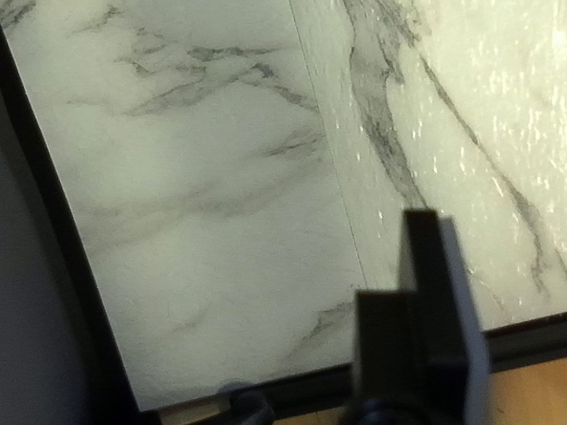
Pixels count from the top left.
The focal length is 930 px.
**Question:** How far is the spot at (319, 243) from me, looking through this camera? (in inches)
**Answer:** approximately 21.8 in

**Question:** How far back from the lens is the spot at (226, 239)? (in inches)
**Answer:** approximately 21.9 in

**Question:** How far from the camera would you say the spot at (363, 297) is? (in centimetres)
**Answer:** approximately 13.6 cm

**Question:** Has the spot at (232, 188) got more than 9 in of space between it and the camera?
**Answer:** yes

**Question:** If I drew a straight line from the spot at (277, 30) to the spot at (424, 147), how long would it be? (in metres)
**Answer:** approximately 0.103 m

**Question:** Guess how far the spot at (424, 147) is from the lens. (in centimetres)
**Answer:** approximately 53.4 cm

